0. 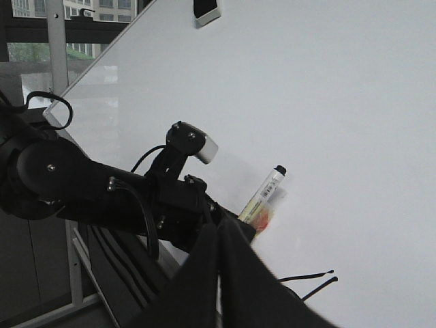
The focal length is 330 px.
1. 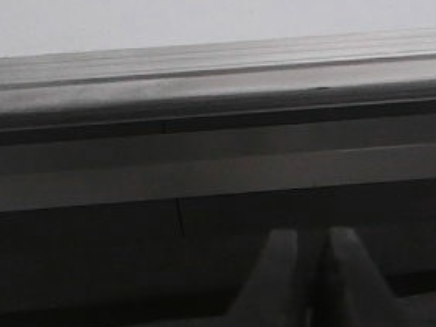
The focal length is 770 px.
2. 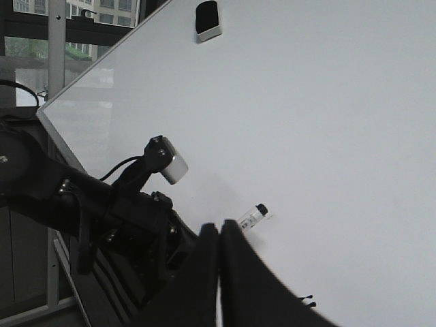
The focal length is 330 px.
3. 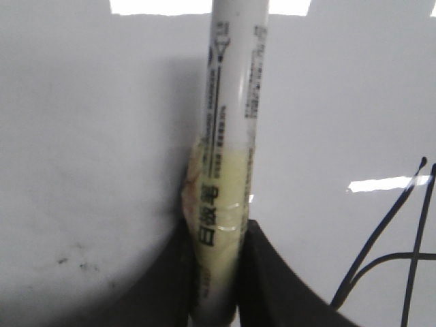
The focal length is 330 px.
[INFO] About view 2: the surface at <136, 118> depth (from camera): 663 millimetres
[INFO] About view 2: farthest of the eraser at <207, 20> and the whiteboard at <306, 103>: the eraser
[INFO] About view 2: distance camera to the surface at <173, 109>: 626 millimetres
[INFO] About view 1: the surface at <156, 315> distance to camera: 372 millimetres
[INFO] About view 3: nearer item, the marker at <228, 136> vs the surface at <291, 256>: the marker at <228, 136>
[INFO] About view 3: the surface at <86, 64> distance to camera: 106 millimetres
